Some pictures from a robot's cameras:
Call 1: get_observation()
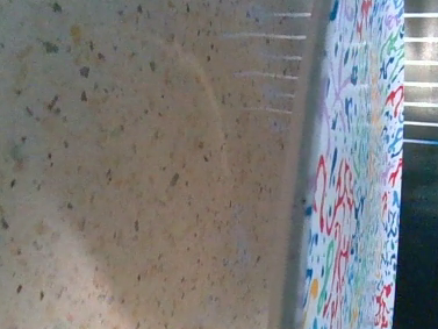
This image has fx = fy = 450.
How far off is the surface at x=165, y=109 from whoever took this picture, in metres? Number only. 0.144
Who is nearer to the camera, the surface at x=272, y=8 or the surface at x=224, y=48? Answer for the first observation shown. surface at x=224, y=48
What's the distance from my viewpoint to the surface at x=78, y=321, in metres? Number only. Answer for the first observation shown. 0.121
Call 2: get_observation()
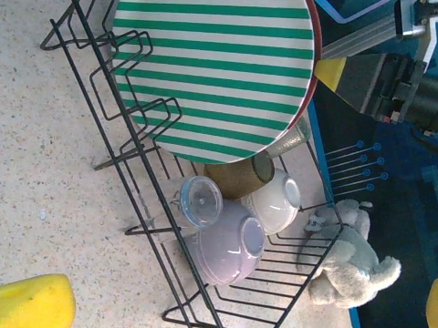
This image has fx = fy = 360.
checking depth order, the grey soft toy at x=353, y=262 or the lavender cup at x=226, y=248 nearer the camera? lavender cup
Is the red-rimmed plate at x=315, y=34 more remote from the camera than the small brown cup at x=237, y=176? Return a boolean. false
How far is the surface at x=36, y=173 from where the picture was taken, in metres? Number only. 0.367
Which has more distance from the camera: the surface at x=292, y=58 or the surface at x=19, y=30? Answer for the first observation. surface at x=292, y=58
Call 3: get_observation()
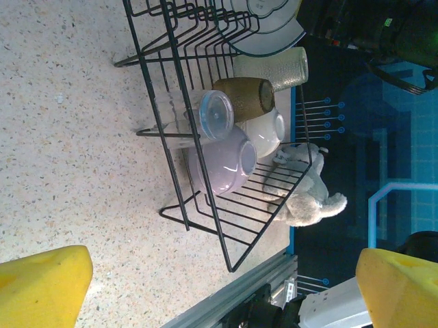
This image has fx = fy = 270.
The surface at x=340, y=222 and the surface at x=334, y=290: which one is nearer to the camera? surface at x=334, y=290
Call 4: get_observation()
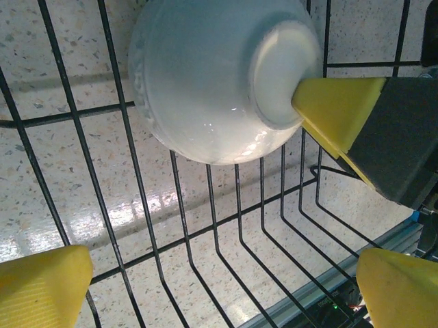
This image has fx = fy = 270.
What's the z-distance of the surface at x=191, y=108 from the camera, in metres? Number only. 0.126
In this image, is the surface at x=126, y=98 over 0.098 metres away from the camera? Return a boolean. true
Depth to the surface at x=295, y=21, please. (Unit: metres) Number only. 0.119
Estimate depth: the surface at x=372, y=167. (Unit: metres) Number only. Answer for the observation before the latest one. 0.720
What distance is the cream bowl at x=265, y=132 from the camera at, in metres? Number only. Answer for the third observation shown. 0.459
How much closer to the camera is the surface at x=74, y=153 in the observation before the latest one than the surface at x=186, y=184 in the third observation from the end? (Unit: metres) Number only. 0.105
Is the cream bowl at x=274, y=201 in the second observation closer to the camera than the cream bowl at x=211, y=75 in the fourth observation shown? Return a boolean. false
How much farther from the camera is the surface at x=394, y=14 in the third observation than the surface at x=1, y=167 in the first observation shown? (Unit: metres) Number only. 0.152
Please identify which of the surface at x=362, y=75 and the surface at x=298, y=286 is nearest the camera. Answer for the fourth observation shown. surface at x=362, y=75
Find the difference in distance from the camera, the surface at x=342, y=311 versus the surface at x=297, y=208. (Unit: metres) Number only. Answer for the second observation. 0.198
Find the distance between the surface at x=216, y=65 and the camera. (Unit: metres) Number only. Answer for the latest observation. 0.116
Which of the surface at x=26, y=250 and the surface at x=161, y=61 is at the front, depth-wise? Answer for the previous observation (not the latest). surface at x=26, y=250
